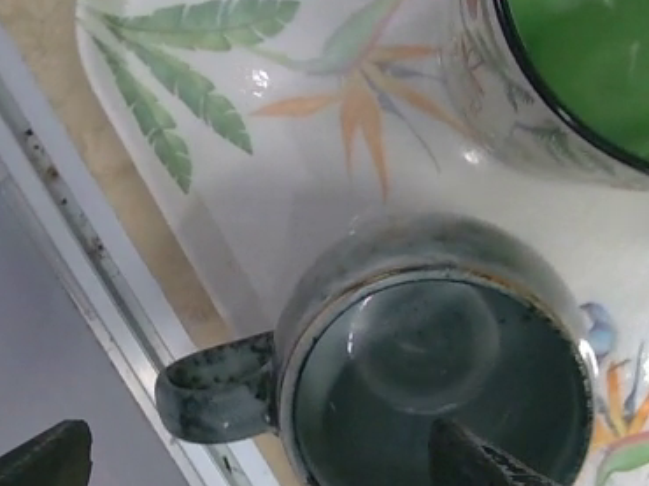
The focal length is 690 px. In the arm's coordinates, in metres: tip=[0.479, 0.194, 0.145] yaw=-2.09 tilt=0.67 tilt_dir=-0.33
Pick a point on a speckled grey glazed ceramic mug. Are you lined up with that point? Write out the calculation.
Speckled grey glazed ceramic mug: pixel (425, 318)
Spot straight below the gripper: (281, 398)
Offset right in the image: about 0.038 m
Offset up in the image: about 0.017 m
Image right, in the arm's axes = (cos(yaw), sin(yaw)) = (cos(-2.09), sin(-2.09)) = (-0.496, -0.868)
Image up, in the arm's axes = (-sin(yaw), cos(yaw)) = (0.868, -0.496)
Move = offset right * image right + offset up * image up = 0.038 * (-0.496, -0.868) + 0.017 * (0.868, -0.496) = (-0.004, -0.041) m
Goal = tip + move = (0.479, 0.194) + (-0.004, -0.041) = (0.475, 0.153) m
Distance to move = sqrt((-0.004)^2 + (-0.041)^2) = 0.041 m
Lined up (within 0.02 m)? 0.041 >= 0.02, so no
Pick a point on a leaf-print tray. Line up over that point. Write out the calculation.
Leaf-print tray: pixel (258, 32)
Spot straight below the gripper: (281, 398)
Offset right in the image: about -0.021 m
Offset up in the image: about 0.110 m
Image right, in the arm's axes = (cos(yaw), sin(yaw)) = (cos(-2.09), sin(-2.09)) = (-0.496, -0.868)
Image up, in the arm's axes = (-sin(yaw), cos(yaw)) = (0.868, -0.496)
Move = offset right * image right + offset up * image up = -0.021 * (-0.496, -0.868) + 0.110 * (0.868, -0.496) = (0.106, -0.036) m
Goal = tip + move = (0.479, 0.194) + (0.106, -0.036) = (0.585, 0.158) m
Distance to move = sqrt(0.106^2 + (-0.036)^2) = 0.112 m
Lined up already (within 0.02 m)? 0.112 >= 0.02, so no
